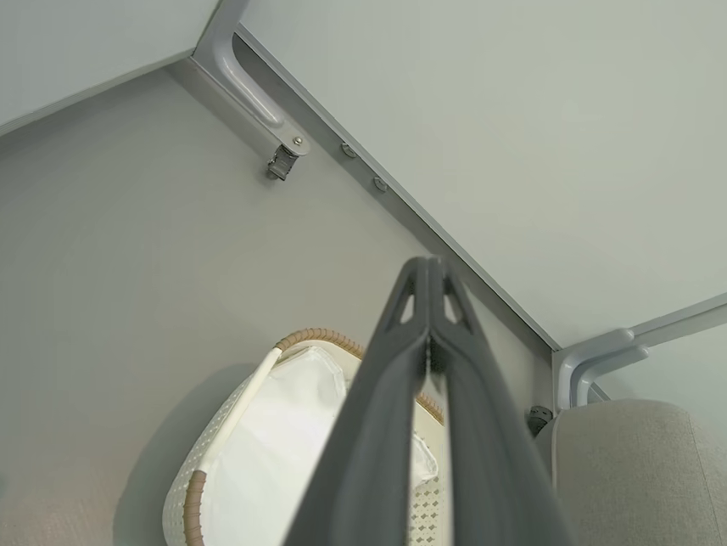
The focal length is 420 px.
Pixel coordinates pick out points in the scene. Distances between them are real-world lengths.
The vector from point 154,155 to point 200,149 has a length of 72 millimeters.
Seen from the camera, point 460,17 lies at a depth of 585 millimeters.
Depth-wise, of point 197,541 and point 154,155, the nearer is point 197,541.
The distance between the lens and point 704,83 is 519 millimeters.
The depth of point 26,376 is 407 millimeters.
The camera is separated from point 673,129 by 570 millimeters.
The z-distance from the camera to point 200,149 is 653 millimeters.
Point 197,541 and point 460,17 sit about 688 millimeters from each other.
